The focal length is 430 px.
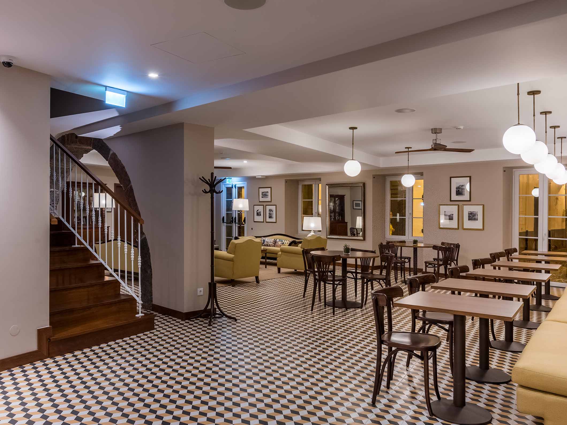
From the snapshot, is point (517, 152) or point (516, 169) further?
point (516, 169)

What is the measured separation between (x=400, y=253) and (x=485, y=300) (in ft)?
21.9

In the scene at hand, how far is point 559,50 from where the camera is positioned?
3113 mm

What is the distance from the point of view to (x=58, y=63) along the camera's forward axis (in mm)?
3623

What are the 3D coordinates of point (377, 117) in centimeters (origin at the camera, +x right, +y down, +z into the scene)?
(132, -135, 628)

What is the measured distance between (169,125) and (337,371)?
3.68 meters

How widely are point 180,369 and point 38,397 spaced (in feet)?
3.71

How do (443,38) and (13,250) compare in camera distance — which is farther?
(13,250)

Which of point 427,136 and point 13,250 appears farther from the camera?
point 427,136

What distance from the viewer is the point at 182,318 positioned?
17.8 ft

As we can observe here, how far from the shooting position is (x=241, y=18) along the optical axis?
2.89 meters

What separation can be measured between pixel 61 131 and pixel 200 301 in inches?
134

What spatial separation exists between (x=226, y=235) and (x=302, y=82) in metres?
9.97

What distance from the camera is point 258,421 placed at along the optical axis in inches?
112

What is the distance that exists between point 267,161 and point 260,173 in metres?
0.67

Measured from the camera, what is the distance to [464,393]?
3.15 m

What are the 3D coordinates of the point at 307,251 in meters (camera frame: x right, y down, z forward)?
(0.37, 0.61, 6.86)

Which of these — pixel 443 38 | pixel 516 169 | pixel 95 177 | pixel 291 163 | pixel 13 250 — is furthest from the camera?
pixel 291 163

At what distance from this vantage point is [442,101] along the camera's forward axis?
17.6ft

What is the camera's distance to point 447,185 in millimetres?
10037

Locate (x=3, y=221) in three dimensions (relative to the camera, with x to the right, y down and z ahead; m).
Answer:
(-2.42, 0.08, 3.57)

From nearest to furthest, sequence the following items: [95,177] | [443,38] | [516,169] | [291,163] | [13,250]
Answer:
[443,38]
[13,250]
[95,177]
[516,169]
[291,163]

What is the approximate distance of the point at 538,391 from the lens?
275cm
